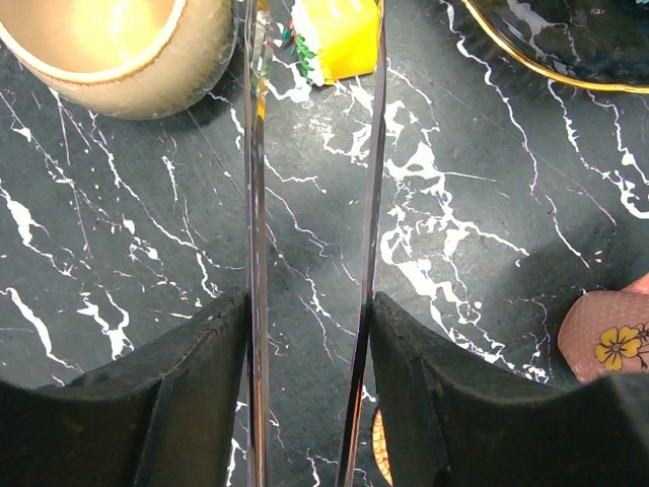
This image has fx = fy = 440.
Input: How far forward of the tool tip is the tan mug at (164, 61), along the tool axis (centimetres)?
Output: ~8.7 cm.
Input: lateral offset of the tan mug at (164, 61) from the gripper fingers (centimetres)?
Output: Left by 5.7 cm.
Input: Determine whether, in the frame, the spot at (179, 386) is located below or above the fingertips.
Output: Below.
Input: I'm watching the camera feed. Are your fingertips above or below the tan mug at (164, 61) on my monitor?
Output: Below.
